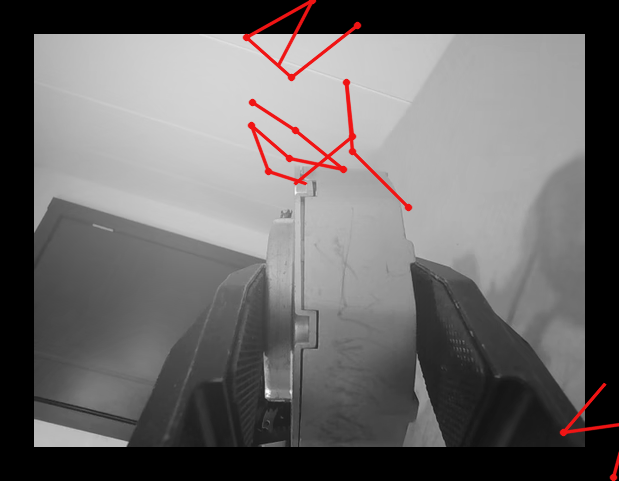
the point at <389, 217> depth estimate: 9.0 cm.
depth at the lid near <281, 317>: 8.6 cm.
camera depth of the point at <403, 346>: 7.8 cm.
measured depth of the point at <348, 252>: 8.4 cm.
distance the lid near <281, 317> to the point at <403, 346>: 3.0 cm.
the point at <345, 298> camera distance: 7.9 cm.
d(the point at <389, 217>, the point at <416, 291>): 2.0 cm.
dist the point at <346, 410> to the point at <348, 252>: 3.7 cm.
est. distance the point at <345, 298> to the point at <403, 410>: 2.9 cm.
